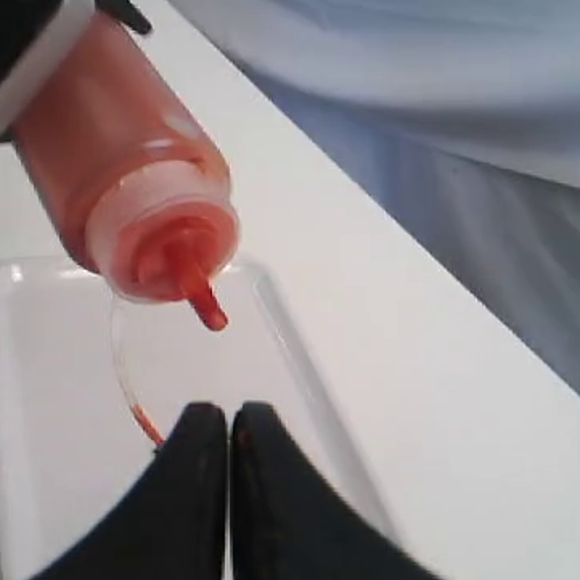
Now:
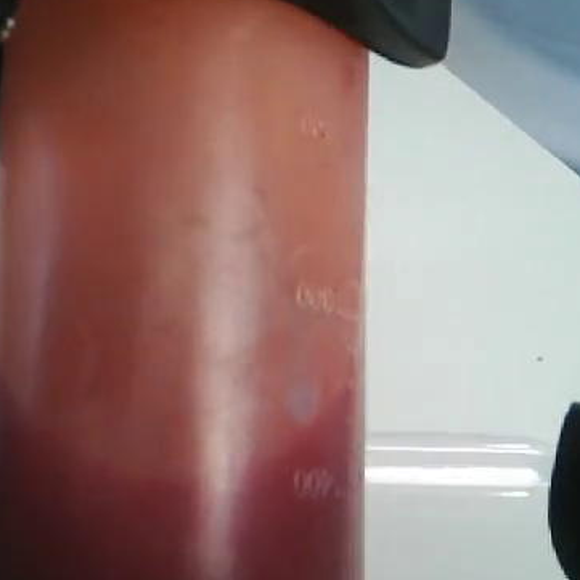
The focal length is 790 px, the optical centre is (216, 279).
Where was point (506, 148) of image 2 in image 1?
[230, 74]
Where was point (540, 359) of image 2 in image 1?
[243, 206]
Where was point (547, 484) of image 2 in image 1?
[241, 268]
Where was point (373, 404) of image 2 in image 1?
hidden
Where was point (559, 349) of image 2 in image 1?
[253, 200]
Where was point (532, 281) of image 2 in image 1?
[241, 162]
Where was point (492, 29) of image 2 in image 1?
out of view
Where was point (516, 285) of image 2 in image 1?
[232, 165]
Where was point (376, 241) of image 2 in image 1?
hidden
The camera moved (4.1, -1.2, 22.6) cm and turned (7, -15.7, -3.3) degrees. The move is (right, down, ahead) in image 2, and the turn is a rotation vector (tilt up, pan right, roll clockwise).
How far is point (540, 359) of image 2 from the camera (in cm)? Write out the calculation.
In image 1: (243, 206)
Lens distortion: small
Without the rotation = (243, 206) rotated by (-7, 15.7, 3.3) degrees = (469, 310)
Shift in x = 469 - 540 = -71 px
Pixels from centre = 469 - 216 = 253 px
Depth = (focal length × move right - pixels from centre × move ahead) / shift = (790 × 4.1 - 253 × 22.6) / (-71) = (3239 - 5717.8) / (-71) = -2478.8 / (-71) = 34.9 cm
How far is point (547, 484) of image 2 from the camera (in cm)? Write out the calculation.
In image 1: (241, 268)
Lens distortion: small
Without the rotation = (241, 268) rotated by (-7, 15.7, 3.3) degrees = (464, 375)
Shift in y = 375 - 484 = -109 px
Pixels from centre = 375 - 279 = 96 px
Depth = (focal length × move down - pixels from centre × move ahead) / shift = (790 × (-1.2) - 96 × 22.6) / (-109) = (-948 - 2169.6) / (-109) = -3117.6 / (-109) = 28.6 cm
